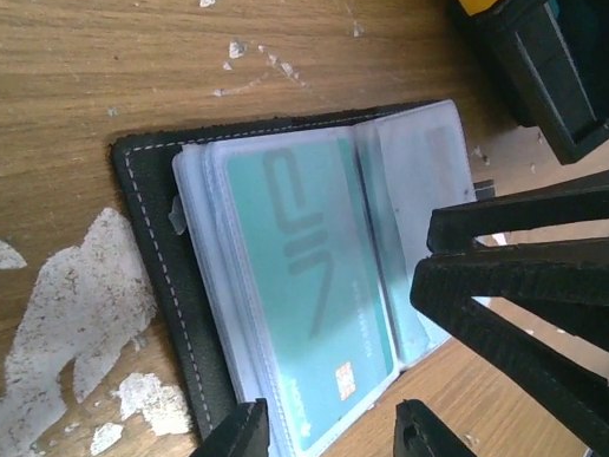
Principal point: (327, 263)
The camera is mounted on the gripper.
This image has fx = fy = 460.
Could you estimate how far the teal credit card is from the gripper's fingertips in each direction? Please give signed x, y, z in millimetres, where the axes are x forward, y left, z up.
(40, 10, 54)

